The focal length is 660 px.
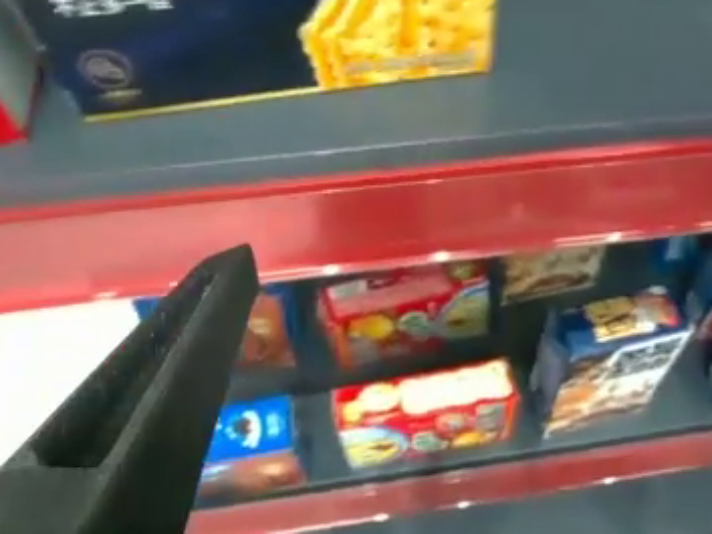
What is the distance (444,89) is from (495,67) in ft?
0.09

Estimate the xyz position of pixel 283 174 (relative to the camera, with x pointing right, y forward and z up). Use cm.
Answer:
(-2.4, 24.6, 3.3)

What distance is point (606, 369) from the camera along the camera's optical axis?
50.4cm

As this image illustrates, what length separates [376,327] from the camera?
1.860 feet

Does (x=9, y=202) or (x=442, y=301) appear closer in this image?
(x=9, y=202)

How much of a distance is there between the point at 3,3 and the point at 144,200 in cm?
7.7

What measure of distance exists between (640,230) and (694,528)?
86.7cm

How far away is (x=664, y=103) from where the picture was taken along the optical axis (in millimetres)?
254

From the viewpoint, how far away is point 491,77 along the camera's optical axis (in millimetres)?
265

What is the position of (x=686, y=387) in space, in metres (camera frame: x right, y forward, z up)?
(0.321, 0.602, -0.116)

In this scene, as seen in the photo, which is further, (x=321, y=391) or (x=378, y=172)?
(x=321, y=391)

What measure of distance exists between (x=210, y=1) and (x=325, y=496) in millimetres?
459

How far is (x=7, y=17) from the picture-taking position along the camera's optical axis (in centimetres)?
24.8

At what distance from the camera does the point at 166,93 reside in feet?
0.83

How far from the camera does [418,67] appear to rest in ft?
0.85

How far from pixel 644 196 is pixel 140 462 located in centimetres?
22.6

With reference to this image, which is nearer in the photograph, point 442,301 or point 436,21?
point 436,21

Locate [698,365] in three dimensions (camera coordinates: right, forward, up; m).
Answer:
(0.339, 0.613, -0.097)

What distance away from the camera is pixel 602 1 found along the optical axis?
295 millimetres

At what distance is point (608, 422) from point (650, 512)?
18.01 inches

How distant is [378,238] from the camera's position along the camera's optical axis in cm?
25.5
